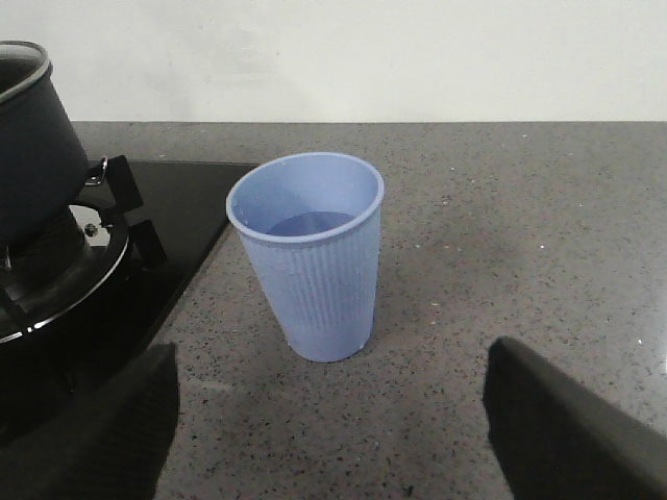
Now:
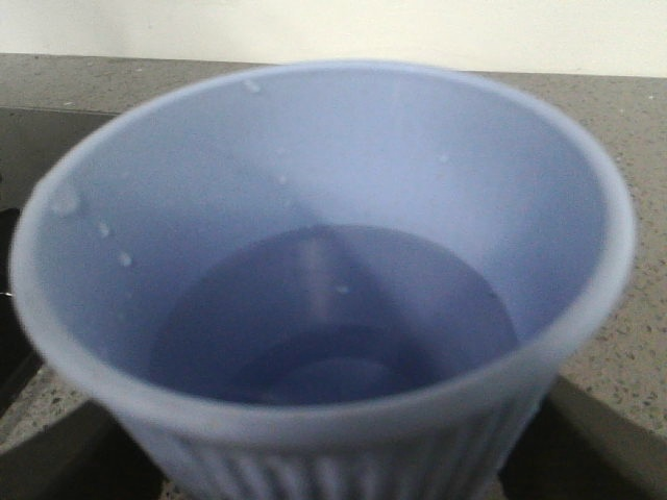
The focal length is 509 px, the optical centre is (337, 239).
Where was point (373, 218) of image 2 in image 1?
[331, 210]
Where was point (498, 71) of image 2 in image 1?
[435, 121]
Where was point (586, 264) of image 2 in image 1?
[379, 216]
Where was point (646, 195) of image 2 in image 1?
[502, 197]
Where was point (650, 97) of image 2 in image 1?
[525, 136]
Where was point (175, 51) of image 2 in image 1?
[225, 116]
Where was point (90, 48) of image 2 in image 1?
[167, 116]
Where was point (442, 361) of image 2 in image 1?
hidden
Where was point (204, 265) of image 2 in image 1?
[267, 229]
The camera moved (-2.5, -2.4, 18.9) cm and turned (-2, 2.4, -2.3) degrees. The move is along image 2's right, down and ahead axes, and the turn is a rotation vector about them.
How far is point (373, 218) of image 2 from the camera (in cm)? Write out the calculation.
In image 1: (331, 210)
Lens distortion: small
With the camera's turn undone = (331, 210) rotated by (2, -2.4, 2.3) degrees = (311, 191)
Parallax in x = 311 − 373 = -62 px
Pixels from centre = 311 − 337 = -26 px
Depth = (focal length × move right − pixels from centre × move ahead) ÷ parallax = (509 × (-2.5) − (-26) × 18.9) ÷ (-62) = (-1272.5 − (-491.4)) ÷ (-62) = -781.1 ÷ (-62) = 12.6 cm
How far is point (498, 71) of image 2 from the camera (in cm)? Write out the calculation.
In image 1: (435, 121)
Lens distortion: small
With the camera's turn undone = (435, 121) rotated by (2, -2.4, 2.3) degrees = (419, 107)
Parallax in x = 419 − 498 = -79 px
Pixels from centre = 419 − 337 = 82 px
Depth = (focal length × move right − pixels from centre × move ahead) ÷ parallax = (509 × (-2.5) − 82 × 18.9) ÷ (-79) = (-1272.5 − 1549.8) ÷ (-79) = -2822.3 ÷ (-79) = 35.7 cm
